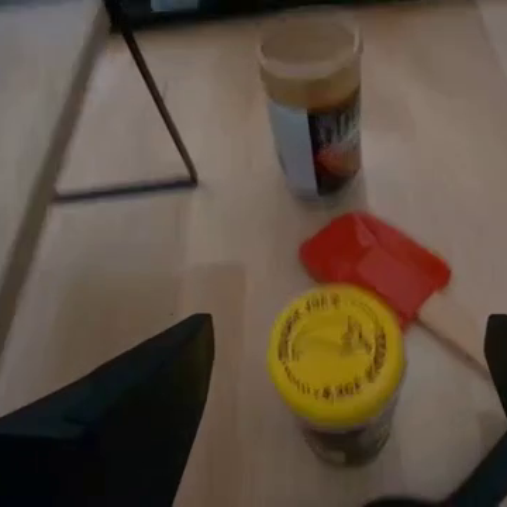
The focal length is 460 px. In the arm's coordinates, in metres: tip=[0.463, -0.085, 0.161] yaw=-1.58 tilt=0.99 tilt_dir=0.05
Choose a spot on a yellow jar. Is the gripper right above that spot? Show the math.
Yellow jar: pixel (335, 358)
Where the gripper would land: (355, 400)
Offset right in the image ≈ -0.006 m
Offset up in the image ≈ 0.013 m
Image right, in the arm's axes = (cos(yaw), sin(yaw)) = (cos(-1.58), sin(-1.58)) = (-0.009, -1.000)
Image up, in the arm's axes = (-sin(yaw), cos(yaw)) = (1.000, -0.009)
Move = offset right × image right + offset up × image up = -0.006 × (-0.009, -1.000) + 0.013 × (1.000, -0.009) = (0.013, 0.006) m
Goal = tip + move = (0.463, -0.085) + (0.013, 0.006) = (0.476, -0.079) m
Length of the move = √(0.013² + 0.006²) = 0.014 m
Lined up (within 0.02 m)? 0.014 < 0.02, so yes
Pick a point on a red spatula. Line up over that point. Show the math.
Red spatula: pixel (376, 261)
Where the gripper would land: (355, 400)
Offset right in the image ≈ 0.018 m
Offset up in the image ≈ 0.121 m
Image right, in the arm's axes = (cos(yaw), sin(yaw)) = (cos(-1.58), sin(-1.58)) = (-0.009, -1.000)
Image up, in the arm's axes = (-sin(yaw), cos(yaw)) = (1.000, -0.009)
Move = offset right × image right + offset up × image up = 0.018 × (-0.009, -1.000) + 0.121 × (1.000, -0.009) = (0.121, -0.019) m
Goal = tip + move = (0.463, -0.085) + (0.121, -0.019) = (0.584, -0.104) m
Length of the move = √(0.121² + (-0.019)²) = 0.122 m
Lined up already (within 0.02 m)? 0.122 ≥ 0.02, so no
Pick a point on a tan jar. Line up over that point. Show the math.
Tan jar: pixel (311, 103)
Where the gripper would land: (355, 400)
Offset right in the image ≈ -0.016 m
Offset up in the image ≈ 0.168 m
Image right, in the arm's axes = (cos(yaw), sin(yaw)) = (cos(-1.58), sin(-1.58)) = (-0.009, -1.000)
Image up, in the arm's axes = (-sin(yaw), cos(yaw)) = (1.000, -0.009)
Move = offset right × image right + offset up × image up = -0.016 × (-0.009, -1.000) + 0.168 × (1.000, -0.009) = (0.168, 0.014) m
Goal = tip + move = (0.463, -0.085) + (0.168, 0.014) = (0.631, -0.071) m
Length of the move = √(0.168² + 0.014²) = 0.169 m
Lined up already (within 0.02 m)? 0.169 ≥ 0.02, so no
